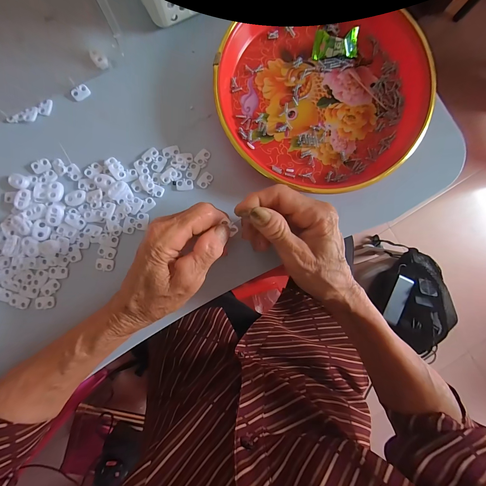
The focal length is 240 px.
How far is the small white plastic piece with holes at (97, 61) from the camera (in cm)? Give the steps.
Edge pixels: (89, 50), (108, 68)
True size ≈ 2.8 cm
Apparent size = √((108 − 89)² + (68 − 50)²) = 26 px
Distance from the camera = focal length × true size / apparent size = 240 × 2.8 / 26 = 25.8 cm
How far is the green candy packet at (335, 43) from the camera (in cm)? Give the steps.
Edge pixels: (313, 45), (357, 42)
True size ≈ 4.9 cm
Apparent size = √((357 − 313)² + (45 − 42)²) = 44 px
Distance from the camera = focal length × true size / apparent size = 240 × 4.9 / 44 = 26.7 cm
